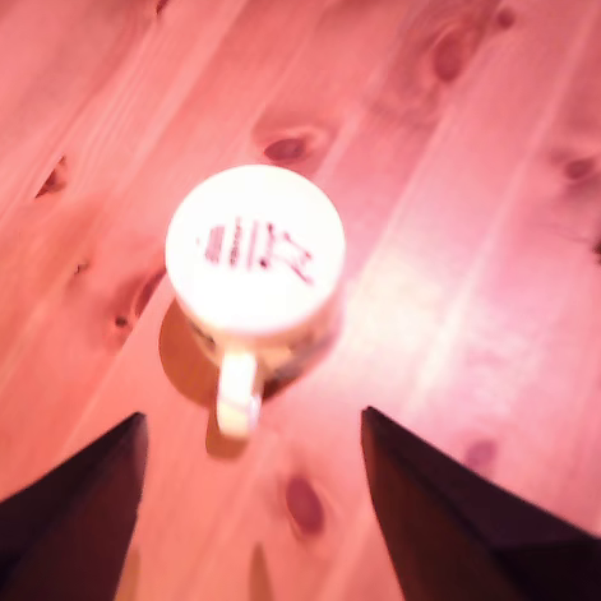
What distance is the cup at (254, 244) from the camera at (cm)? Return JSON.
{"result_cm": 23.0}

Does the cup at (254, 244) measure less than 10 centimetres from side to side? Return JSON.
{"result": true}

